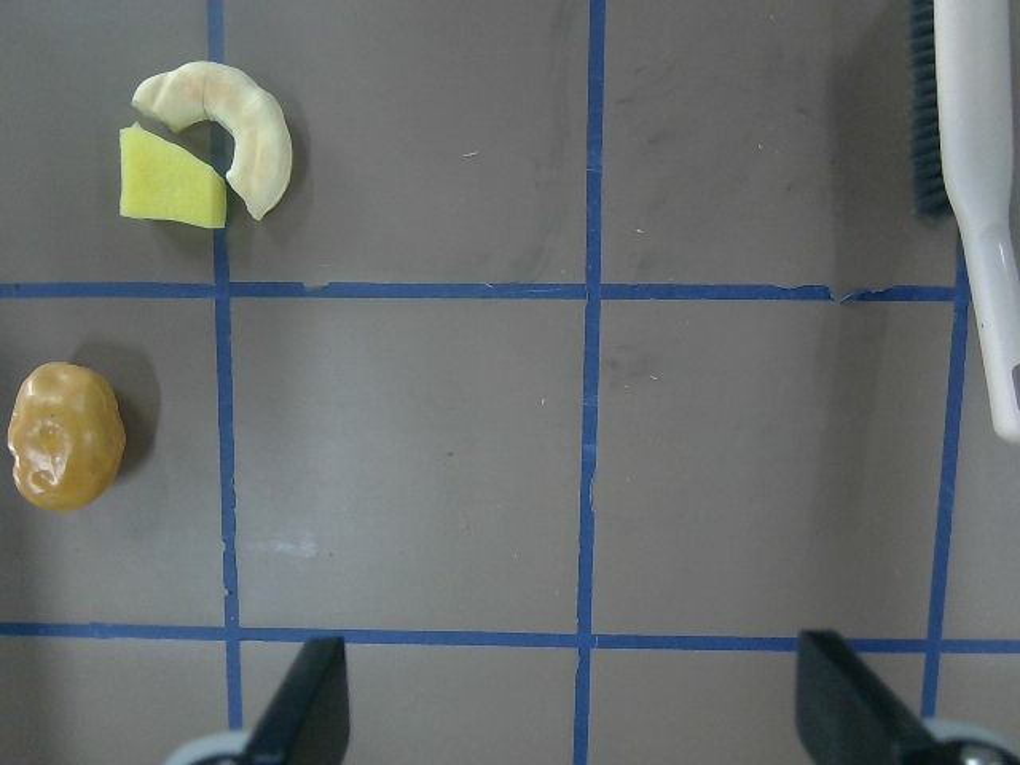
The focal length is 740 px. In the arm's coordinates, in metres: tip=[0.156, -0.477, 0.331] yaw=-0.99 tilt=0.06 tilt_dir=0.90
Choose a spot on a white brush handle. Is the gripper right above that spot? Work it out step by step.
White brush handle: pixel (972, 27)
Spot straight below the gripper: (546, 448)
Gap right in the picture ≈ 0.237 m
Gap up in the picture ≈ 0.236 m
Picture right, in the arm's axes = (cos(yaw), sin(yaw)) = (cos(-0.99), sin(-0.99)) = (0.549, -0.836)
Picture up, in the arm's axes = (-sin(yaw), cos(yaw)) = (0.836, 0.549)
Move = gap right · picture right + gap up · picture up = 0.237 · (0.549, -0.836) + 0.236 · (0.836, 0.549) = (0.327, -0.069) m
New position = tip + move = (0.156, -0.477) + (0.327, -0.069) = (0.483, -0.546) m
Distance to move = √(0.327² + (-0.069)²) = 0.334 m
Lined up (within 0.02 m)? 0.334 ≥ 0.02, so no
